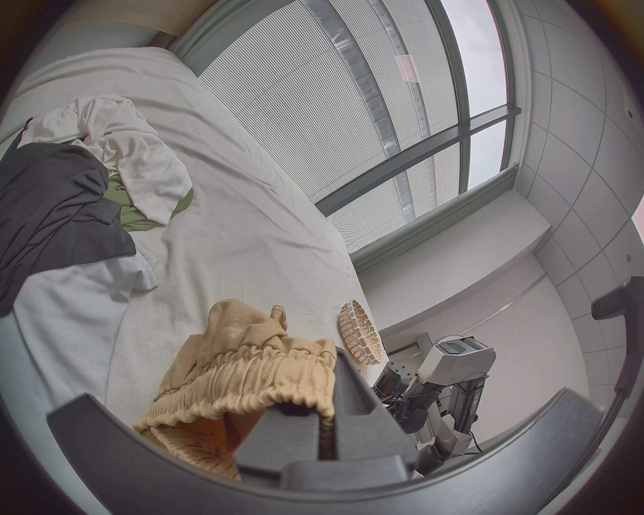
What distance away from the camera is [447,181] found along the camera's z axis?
156.5 centimetres

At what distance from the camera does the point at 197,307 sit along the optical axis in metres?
0.23

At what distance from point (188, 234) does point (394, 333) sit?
2682mm

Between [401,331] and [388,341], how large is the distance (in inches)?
9.73

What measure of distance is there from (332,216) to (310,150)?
25.00 inches

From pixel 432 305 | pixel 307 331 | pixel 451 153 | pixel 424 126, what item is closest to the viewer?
pixel 307 331

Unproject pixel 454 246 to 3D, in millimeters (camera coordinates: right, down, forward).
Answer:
(1666, -142, 1840)

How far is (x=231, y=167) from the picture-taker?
48.3 cm

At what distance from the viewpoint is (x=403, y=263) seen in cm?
209.2

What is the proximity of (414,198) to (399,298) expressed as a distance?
1.16 meters

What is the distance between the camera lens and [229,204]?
41.0 cm

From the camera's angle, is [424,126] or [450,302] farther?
[450,302]

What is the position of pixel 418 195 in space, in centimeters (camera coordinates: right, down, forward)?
(102.3, -65.6, 163.3)

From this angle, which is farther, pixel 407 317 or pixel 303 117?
pixel 407 317

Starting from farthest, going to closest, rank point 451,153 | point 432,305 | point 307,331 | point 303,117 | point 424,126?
1. point 432,305
2. point 451,153
3. point 424,126
4. point 303,117
5. point 307,331

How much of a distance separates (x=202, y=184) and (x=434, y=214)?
2.11 metres

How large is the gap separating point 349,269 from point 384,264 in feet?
3.50

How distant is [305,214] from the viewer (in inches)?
38.54

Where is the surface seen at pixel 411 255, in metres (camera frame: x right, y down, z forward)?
(1.156, -0.034, 2.080)

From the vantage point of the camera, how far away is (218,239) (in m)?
0.33

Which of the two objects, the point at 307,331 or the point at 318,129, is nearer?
the point at 307,331

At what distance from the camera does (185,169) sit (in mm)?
285

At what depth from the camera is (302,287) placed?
0.55m
